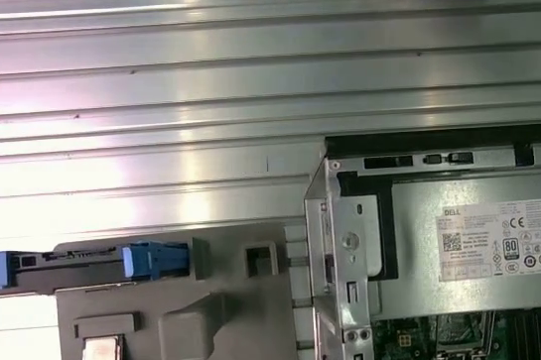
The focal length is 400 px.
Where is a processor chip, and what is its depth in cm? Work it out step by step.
Pixel: (101, 351)
Edge pixels: (82, 356), (119, 356)
Apparent size = 119 - 82 = 37 px
Physical size ≈ 3.4 cm
Distance from the camera = focal length · physical size / apparent size = 400 · 3.4 / 37 = 36.8 cm
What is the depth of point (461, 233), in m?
0.223
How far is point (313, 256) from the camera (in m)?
0.369
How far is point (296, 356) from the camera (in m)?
0.370
